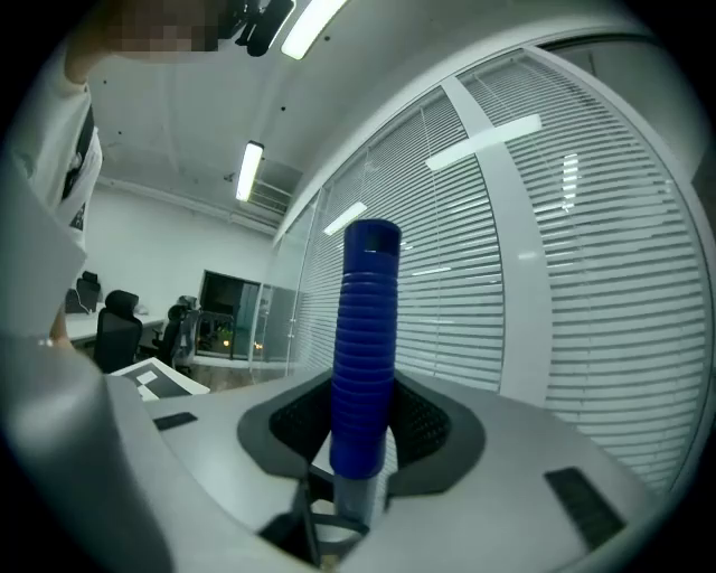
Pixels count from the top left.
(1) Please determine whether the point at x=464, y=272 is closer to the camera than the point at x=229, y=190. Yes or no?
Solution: Yes
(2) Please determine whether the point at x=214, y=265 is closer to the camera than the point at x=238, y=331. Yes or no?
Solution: Yes
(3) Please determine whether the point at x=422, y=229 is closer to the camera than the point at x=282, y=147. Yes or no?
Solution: Yes
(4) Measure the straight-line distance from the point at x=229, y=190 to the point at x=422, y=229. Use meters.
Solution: 4.09 metres
